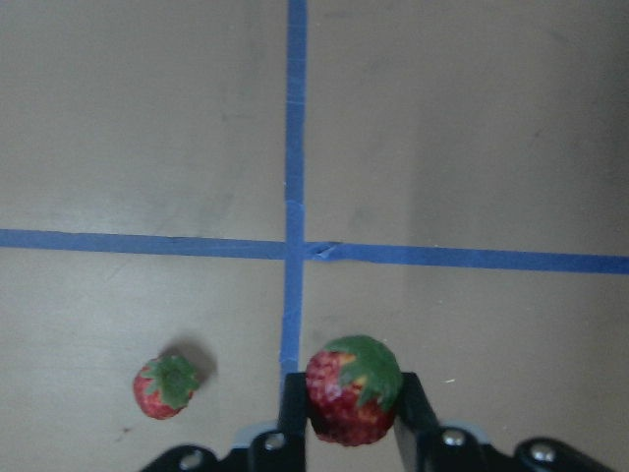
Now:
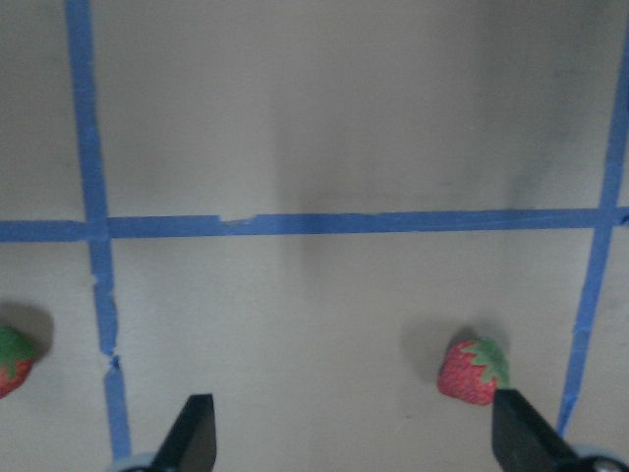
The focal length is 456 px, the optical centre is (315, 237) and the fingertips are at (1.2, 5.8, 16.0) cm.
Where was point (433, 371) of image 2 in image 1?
[132, 382]
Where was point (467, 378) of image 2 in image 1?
[137, 390]
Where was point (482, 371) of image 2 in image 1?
[146, 383]
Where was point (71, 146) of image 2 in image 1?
out of view
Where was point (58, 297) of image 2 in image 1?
out of view
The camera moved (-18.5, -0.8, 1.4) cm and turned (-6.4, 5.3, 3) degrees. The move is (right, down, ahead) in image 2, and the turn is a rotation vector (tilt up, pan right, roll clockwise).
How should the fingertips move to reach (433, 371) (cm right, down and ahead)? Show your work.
Same point in image 1: (132, 382)
Lens distortion: small
Without the rotation = (132, 382) rotated by (6.4, -5.3, -3) degrees = (94, 343)
Parallax in x = 94 − 433 = -339 px
Pixels from centre = 94 − 315 = -221 px
Depth = (focal length × move right − pixels from centre × move ahead) / parallax = (456 × (-18.5) − (-221) × 1.4) / (-339) = (-8436 − (-309.4)) / (-339) = -8126.6 / (-339) = 24.0 cm
Right of the camera = (x − centre x) × depth / focal length = (433 − 315) × 24.0 / 456 = 6.2 cm
Down from the camera = (y − centre y) × depth / focal length = (371 − 237) × 24.0 / 456 = 7.1 cm
Offset = (right, down, depth) − fingertips = (6.2, 7.1, 24.0) − (1.2, 5.8, 16.0) = (5.0, 1.3, 8.0) cm
Between the fingers? no
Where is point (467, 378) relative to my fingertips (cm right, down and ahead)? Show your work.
Same point in image 1: (137, 390)
Lens distortion: small
Without the rotation = (137, 390) rotated by (6.4, -5.3, -3) degrees = (100, 350)
Parallax in x = 100 − 467 = -367 px
Pixels from centre = 100 − 315 = -215 px
Depth = (focal length × move right − pixels from centre × move ahead) / parallax = (456 × (-18.5) − (-215) × 1.4) / (-367) = (-8436 − (-301)) / (-367) = -8135 / (-367) = 22.2 cm
Right of the camera = (x − centre x) × depth / focal length = (467 − 315) × 22.2 / 456 = 7.4 cm
Down from the camera = (y − centre y) × depth / focal length = (378 − 237) × 22.2 / 456 = 6.9 cm
Offset = (right, down, depth) − fingertips = (7.4, 6.9, 22.2) − (1.2, 5.8, 16.0) = (6.2, 1.1, 6.2) cm
Between the fingers? no
